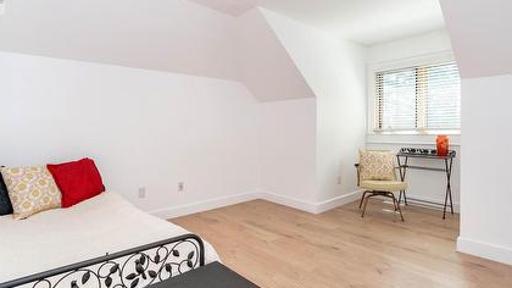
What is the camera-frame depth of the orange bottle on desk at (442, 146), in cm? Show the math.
Edges: (442, 134), (442, 156)
Real span across the line of sight: about 28.1 cm
Apparent span = 156 - 134 = 22 px
Focal length: about 270 px
Distance = focal length * real span / apparent span = 270 * 28.1 / 22 = 344.9 cm
